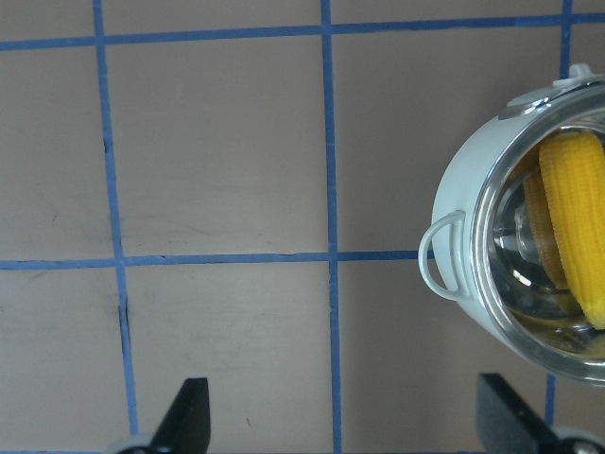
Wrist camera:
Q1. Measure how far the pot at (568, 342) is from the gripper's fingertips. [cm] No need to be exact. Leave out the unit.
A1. 33

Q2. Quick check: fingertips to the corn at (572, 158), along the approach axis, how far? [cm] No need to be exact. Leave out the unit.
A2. 22

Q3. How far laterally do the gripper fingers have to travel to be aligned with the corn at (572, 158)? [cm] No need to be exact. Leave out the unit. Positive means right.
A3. 21

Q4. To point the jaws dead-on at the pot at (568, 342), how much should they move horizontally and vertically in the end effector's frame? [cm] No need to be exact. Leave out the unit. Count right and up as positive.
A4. (23, -7)

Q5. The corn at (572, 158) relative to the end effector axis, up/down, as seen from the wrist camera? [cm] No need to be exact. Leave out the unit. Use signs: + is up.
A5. 9

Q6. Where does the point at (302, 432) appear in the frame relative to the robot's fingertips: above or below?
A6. below

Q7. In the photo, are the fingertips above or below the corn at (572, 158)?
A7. below

